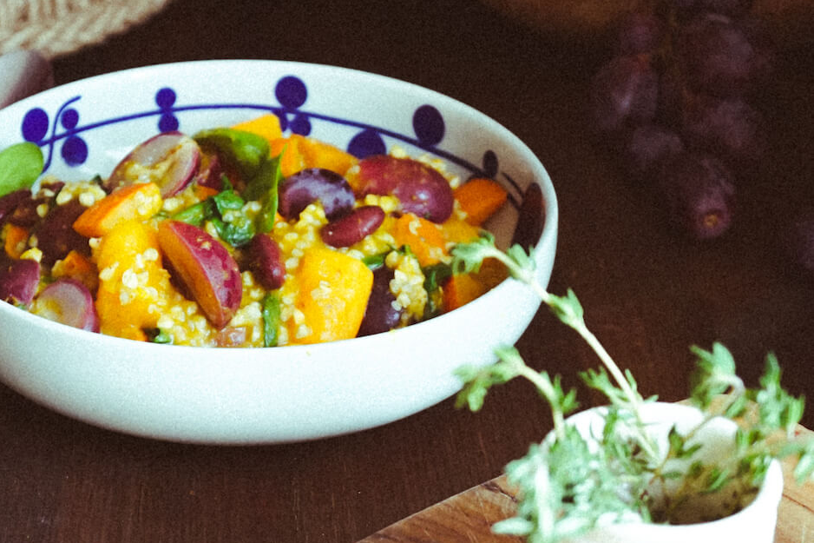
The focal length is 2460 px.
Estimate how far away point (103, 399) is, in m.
0.697
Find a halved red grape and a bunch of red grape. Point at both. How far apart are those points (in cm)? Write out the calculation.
Halved red grape: pixel (202, 268), depth: about 70.7 cm
Bunch of red grape: pixel (683, 72), depth: about 87.4 cm
Gap across the image: about 18.2 cm
Depth gap = 87.4 - 70.7 = 16.7 cm
Distance = sqrt(gap across the image^2 + depth gap^2) = sqrt(18.2^2 + 16.7^2) = 24.7 cm
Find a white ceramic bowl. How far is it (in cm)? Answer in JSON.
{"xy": [197, 369], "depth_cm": 67.9}
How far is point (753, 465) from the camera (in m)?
0.596
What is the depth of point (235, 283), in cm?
71.1
